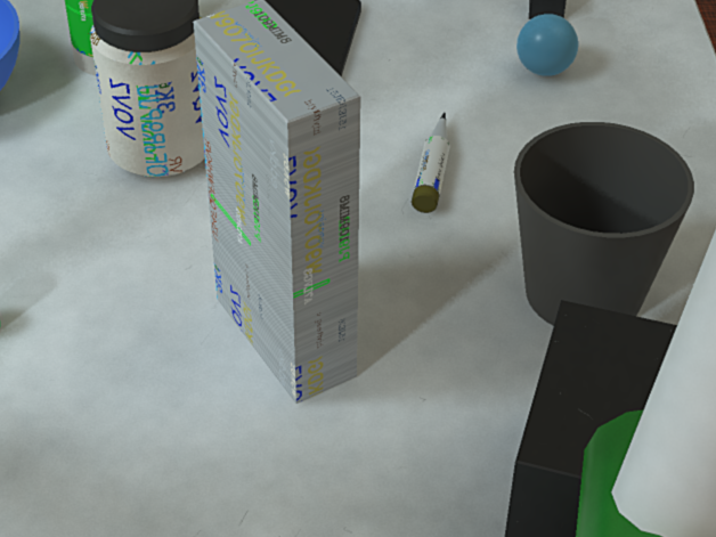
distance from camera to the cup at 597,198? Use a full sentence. In camera coordinates, the cup at 597,198 has a depth of 78 centimeters.
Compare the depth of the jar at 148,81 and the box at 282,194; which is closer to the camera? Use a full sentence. In this photo, of the jar at 148,81 and the box at 282,194, the one closer to the camera is the box.
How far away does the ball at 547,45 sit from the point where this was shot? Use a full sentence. The ball at 547,45 is at a depth of 90 centimeters.
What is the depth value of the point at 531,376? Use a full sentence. In camera coordinates, the point at 531,376 has a depth of 74 centimeters.
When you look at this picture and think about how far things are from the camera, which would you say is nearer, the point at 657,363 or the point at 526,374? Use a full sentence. Between the point at 657,363 and the point at 526,374, the one more in the foreground is the point at 657,363.
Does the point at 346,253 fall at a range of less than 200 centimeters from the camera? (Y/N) Y
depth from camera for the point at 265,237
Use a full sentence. In this image, the depth of the point at 265,237 is roughly 67 centimeters.
